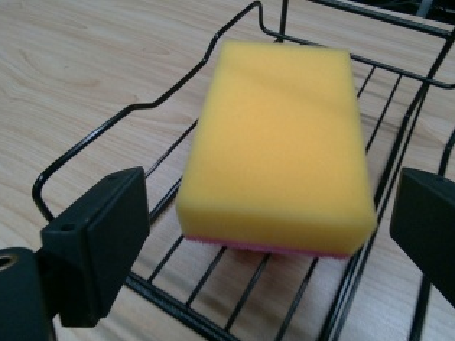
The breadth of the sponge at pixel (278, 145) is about 6.8cm.
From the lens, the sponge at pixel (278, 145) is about 12.5cm away.
